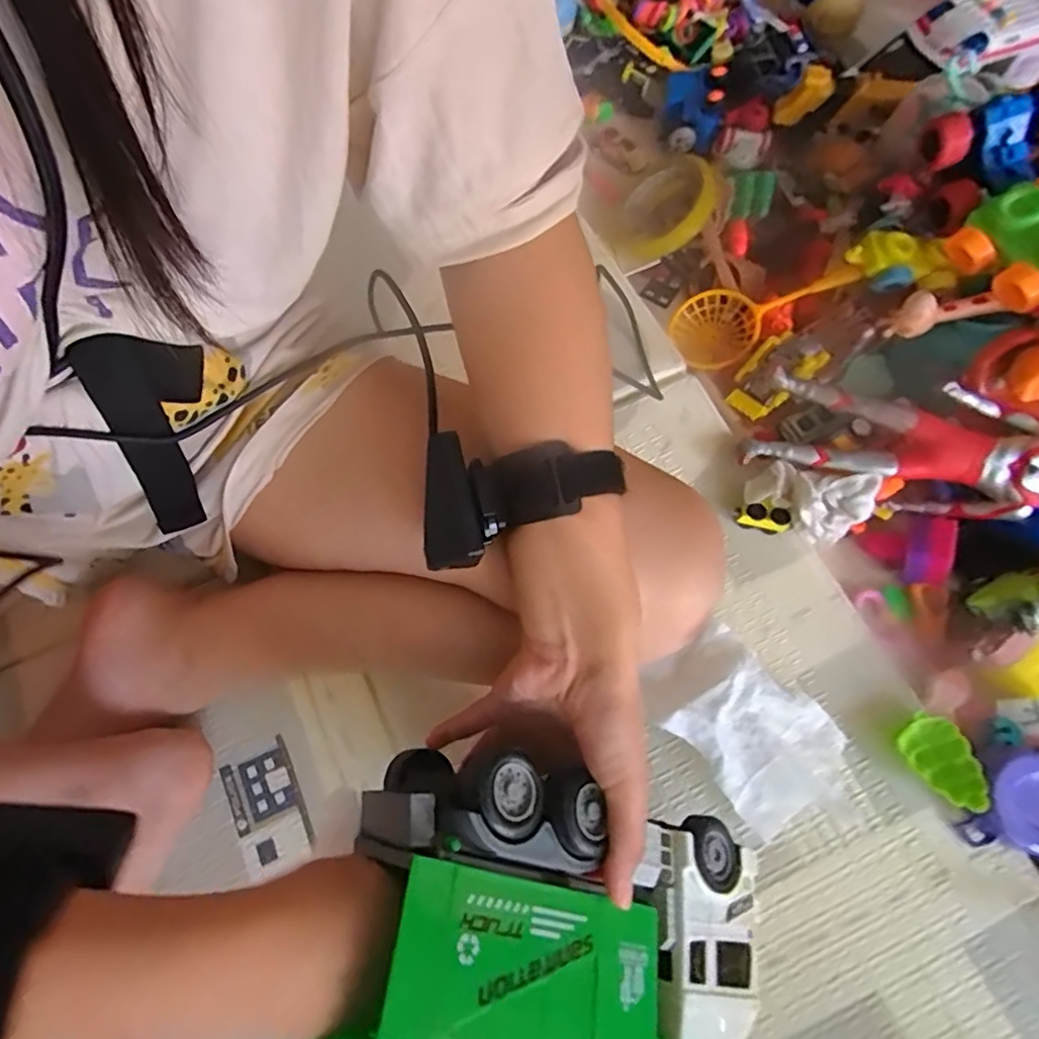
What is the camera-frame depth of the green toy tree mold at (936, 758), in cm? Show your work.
Edge pixels: (905, 724), (989, 809)
Actual size parallel to the image plane ≈ 8.6 cm
Apparent size = √((989 - 905)² + (809 - 724)²) = 120 px
Focal length ≈ 580 px
Depth = focal length × actual size / apparent size = 580 × 8.6 / 120 = 41.6 cm
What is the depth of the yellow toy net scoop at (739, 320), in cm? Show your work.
Edge pixels: (685, 364), (848, 264)
Actual size parallel to the image plane ≈ 17.8 cm
Apparent size = √((848 - 685)² + (364 - 264)²) = 191 px
Depth = focal length × actual size / apparent size = 580 × 17.8 / 191 = 54.1 cm
